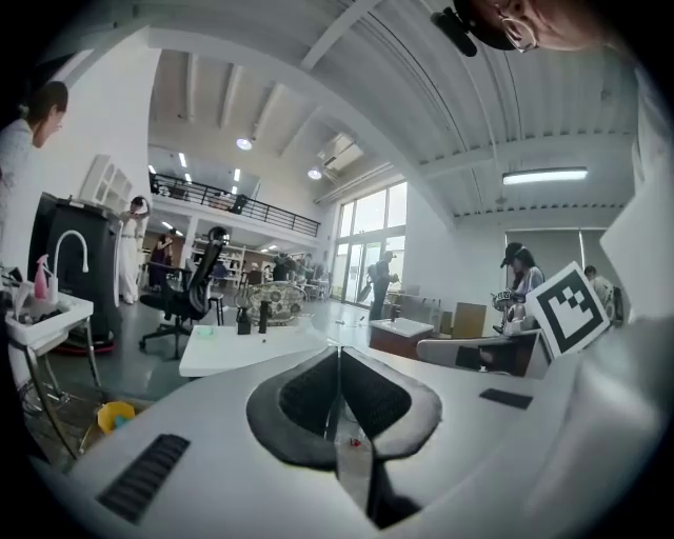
[request] Depth estimate for the counter seen at (237, 354), please. Answer in metres. A rough figure will do. Number only.
[reply] 0.5
[request] What depth does the camera see pixel (232, 311) at? Answer in metres. A rough figure will do. Number only.
[reply] 2.5
[request] the camera and pixel (371, 203) less than 3 m apart?
[reply] no
[request] the depth at pixel (201, 351)? Answer in metres. A rough figure will do. Number only.
[reply] 0.4
[request] Tell me if pixel (450, 220) is beyond 4 m from the camera.
[reply] no
